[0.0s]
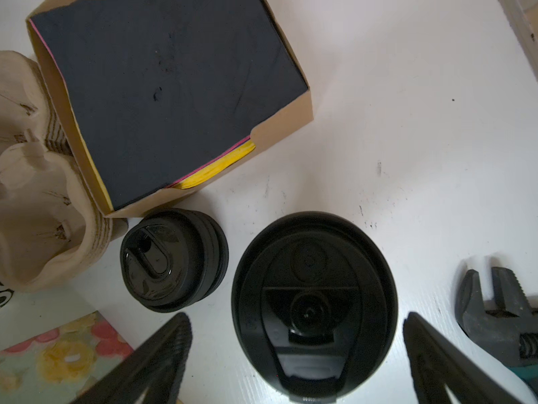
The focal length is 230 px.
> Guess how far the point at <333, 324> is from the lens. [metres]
0.104 meters
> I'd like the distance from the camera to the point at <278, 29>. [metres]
0.194 meters
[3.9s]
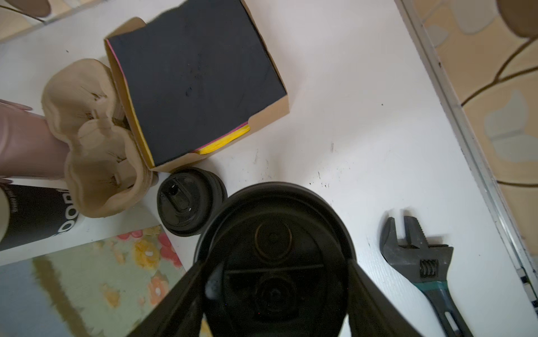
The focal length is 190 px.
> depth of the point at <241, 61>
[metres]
0.257 meters
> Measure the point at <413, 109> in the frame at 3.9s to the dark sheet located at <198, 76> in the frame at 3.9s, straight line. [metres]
0.319 meters
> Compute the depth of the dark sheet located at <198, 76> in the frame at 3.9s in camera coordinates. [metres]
0.266 meters
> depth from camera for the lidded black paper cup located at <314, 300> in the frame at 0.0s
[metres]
0.106 meters
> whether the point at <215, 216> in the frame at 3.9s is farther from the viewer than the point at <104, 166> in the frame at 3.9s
no
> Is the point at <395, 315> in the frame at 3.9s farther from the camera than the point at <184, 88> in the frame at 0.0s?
no
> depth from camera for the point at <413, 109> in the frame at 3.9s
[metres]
0.283 meters
